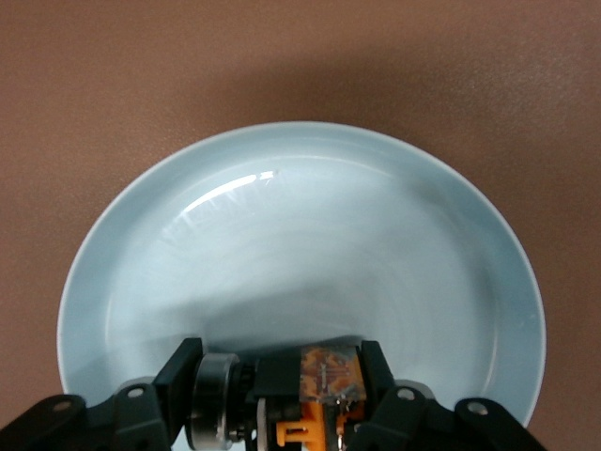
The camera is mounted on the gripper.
Measured in 3D, the distance from the orange switch located at x=329, y=374 to the blue plate located at x=300, y=216 is 6 centimetres.
In this image, the depth of pixel x=181, y=157 is roughly 12 centimetres.
The depth of the blue plate located at x=300, y=216 is 14 centimetres.
In this image, the depth of the orange switch located at x=329, y=374 is roughly 13 centimetres.
The distance from the camera to pixel x=341, y=136 is 13 centimetres.
The direct distance between pixel x=341, y=136 and pixel x=181, y=157 works out to 6 centimetres.
Relative to the camera, pixel x=583, y=106 sits at a depth of 14 centimetres.
